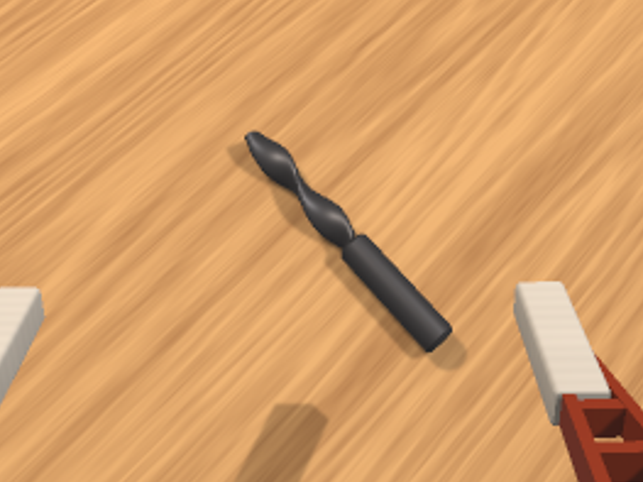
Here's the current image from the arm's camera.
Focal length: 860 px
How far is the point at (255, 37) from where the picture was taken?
25.5 cm.
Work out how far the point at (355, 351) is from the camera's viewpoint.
22.2 cm.
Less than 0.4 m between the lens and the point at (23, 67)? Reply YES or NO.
YES.
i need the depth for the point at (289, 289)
22.7 cm.
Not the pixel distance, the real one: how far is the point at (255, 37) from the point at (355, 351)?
9.8 cm.
